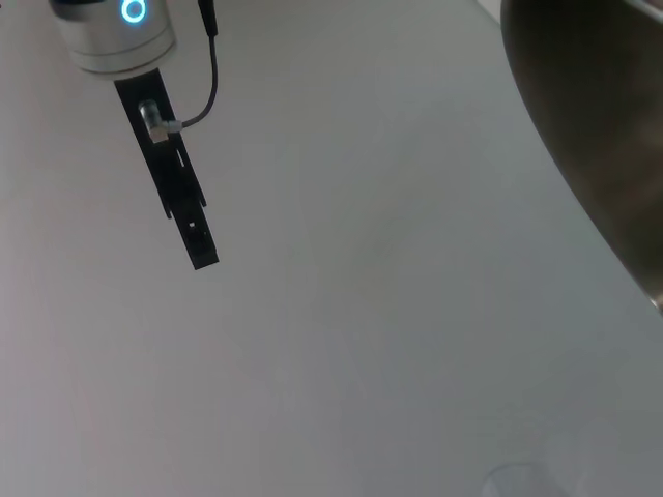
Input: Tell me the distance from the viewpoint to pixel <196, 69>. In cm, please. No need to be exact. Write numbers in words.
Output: forty-five centimetres
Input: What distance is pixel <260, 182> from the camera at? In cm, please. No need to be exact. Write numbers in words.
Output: forty-five centimetres
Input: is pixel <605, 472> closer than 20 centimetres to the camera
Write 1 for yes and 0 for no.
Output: 0
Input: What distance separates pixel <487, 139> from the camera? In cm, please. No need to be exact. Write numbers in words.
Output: forty-eight centimetres
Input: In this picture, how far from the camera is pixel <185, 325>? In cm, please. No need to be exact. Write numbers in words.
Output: forty-four centimetres
